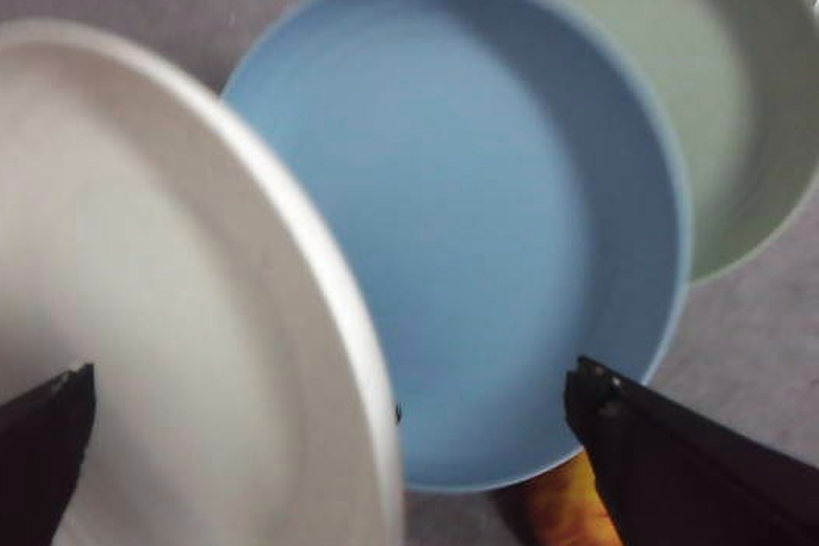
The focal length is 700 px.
Depth estimate for the plate at (138, 319), please. I need it in mm. Answer: 213 millimeters
Which side of the fingers is the plate at (138, 319) on, and how far over in mm? Answer: left: 59 millimeters
